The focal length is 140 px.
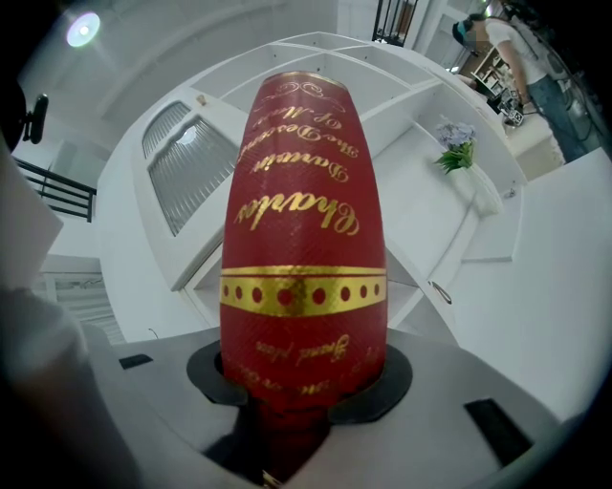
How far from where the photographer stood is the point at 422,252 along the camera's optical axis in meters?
0.402

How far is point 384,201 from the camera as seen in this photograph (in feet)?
1.405

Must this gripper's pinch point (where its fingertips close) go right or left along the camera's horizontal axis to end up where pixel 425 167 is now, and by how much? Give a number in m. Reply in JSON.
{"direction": "right", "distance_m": 0.477}

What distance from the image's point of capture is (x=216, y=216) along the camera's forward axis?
0.182 m

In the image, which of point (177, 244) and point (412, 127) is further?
point (412, 127)

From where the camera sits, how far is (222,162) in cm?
19.8

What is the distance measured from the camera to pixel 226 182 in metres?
0.187

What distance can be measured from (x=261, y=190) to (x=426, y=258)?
1.796ft

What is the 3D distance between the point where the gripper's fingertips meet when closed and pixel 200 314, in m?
0.192

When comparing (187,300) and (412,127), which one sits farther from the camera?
(412,127)

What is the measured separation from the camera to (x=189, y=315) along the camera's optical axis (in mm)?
423

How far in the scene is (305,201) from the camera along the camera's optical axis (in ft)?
0.165

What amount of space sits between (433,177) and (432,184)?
41mm

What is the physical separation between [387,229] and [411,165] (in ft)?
0.964

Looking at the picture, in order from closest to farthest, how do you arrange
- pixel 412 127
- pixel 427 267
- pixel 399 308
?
pixel 399 308 → pixel 427 267 → pixel 412 127

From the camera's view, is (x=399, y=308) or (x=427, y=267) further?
(x=427, y=267)

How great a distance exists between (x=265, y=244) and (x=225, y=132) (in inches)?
11.07

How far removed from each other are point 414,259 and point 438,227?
0.162 meters

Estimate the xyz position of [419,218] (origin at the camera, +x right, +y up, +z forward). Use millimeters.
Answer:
(386, 89, 415)

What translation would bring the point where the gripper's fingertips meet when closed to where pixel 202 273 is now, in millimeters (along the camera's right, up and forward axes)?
(-153, 8, 86)

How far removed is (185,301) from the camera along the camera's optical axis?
0.191 m

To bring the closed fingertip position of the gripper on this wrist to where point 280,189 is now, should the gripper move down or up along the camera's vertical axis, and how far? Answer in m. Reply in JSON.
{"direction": "up", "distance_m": 0.074}

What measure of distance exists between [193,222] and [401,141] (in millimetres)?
728

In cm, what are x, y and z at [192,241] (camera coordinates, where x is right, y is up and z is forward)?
(-16.7, 0.5, 18.1)

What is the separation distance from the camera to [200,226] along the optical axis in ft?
0.598

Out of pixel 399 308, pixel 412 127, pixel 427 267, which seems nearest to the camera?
pixel 399 308

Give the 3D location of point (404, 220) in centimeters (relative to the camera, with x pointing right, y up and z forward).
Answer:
(32.5, 8.0, 41.7)
